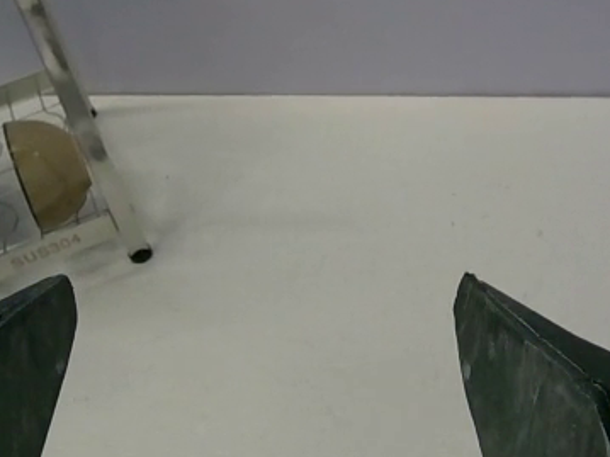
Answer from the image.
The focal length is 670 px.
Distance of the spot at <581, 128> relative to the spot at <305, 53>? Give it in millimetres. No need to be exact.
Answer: ~318 millimetres
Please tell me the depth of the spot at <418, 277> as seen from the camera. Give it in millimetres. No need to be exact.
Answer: ~621 millimetres
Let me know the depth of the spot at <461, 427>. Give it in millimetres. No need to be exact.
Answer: ~525 millimetres
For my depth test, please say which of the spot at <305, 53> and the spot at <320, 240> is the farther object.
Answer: The spot at <305, 53>
